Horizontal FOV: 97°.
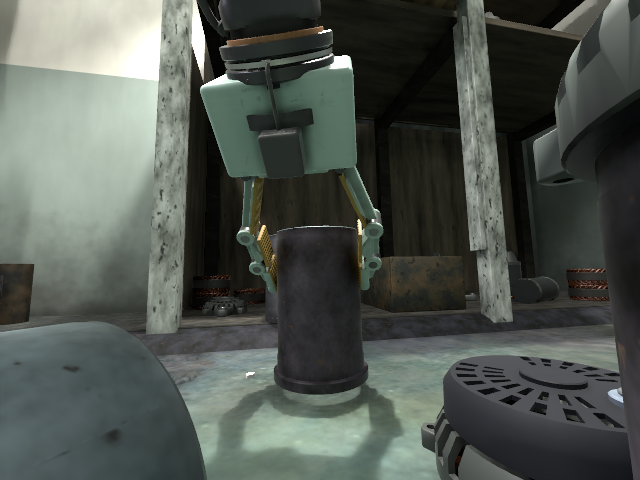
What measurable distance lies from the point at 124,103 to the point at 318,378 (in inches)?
59.30

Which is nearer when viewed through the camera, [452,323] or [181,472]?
[181,472]

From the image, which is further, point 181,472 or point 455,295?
point 455,295

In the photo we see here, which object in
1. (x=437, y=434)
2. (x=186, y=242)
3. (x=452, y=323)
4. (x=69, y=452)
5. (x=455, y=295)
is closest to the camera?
(x=69, y=452)

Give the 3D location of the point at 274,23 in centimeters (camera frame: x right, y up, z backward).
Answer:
(-3.1, 14.7, -19.4)

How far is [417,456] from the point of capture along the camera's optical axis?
0.761 feet

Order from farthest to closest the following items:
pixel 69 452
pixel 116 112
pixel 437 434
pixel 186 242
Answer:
1. pixel 116 112
2. pixel 186 242
3. pixel 437 434
4. pixel 69 452

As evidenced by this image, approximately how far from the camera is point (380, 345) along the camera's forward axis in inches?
22.97

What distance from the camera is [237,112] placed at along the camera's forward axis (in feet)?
0.737

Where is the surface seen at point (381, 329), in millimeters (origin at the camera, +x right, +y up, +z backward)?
(141, -205, -654)

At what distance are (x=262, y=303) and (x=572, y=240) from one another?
5.162 ft

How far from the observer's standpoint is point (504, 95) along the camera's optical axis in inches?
50.31

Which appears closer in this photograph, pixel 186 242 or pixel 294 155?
pixel 294 155

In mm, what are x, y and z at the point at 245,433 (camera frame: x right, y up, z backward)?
(-71, -184, -270)

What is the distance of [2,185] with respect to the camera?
1148mm

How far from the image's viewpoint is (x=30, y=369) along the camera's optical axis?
0.080 meters

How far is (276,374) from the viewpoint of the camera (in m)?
0.354

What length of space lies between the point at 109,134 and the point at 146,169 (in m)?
0.215

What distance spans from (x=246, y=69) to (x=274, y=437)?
12.27 inches

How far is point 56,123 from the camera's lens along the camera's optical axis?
1.213 metres

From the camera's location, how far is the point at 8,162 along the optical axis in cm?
116.1

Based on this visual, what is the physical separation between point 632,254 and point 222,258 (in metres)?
1.312

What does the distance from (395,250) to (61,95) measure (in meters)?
1.658
